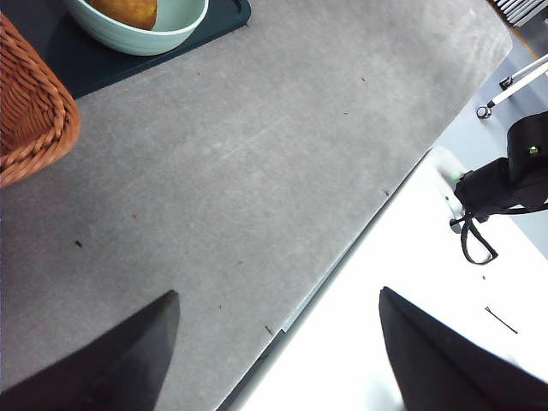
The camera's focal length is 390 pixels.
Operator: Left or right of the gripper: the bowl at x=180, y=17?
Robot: left
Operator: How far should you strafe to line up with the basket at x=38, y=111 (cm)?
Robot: left 15.2
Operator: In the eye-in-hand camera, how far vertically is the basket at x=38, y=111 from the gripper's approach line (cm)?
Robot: up 4.1
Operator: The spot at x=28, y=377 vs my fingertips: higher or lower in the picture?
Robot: lower
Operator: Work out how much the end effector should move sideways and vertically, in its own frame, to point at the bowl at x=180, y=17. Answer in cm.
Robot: left 9.3; up 10.8
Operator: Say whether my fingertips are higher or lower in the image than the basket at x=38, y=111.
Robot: lower
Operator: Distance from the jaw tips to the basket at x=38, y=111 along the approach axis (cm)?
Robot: 14.4
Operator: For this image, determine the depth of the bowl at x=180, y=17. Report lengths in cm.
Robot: 35.8
